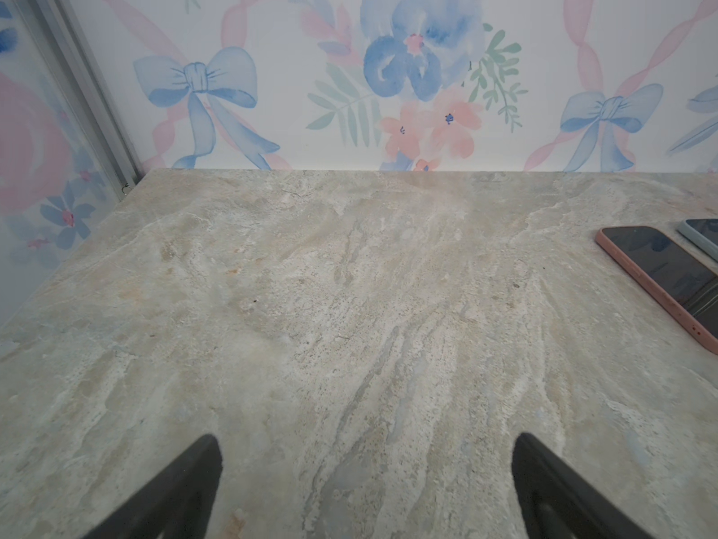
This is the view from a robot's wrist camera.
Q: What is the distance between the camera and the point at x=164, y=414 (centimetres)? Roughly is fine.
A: 19
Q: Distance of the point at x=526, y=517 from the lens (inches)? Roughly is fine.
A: 3
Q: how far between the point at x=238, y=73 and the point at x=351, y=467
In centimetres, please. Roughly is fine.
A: 42
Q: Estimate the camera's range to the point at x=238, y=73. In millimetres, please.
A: 385
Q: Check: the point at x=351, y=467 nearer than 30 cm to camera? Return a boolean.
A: true
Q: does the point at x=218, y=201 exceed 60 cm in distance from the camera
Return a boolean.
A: false
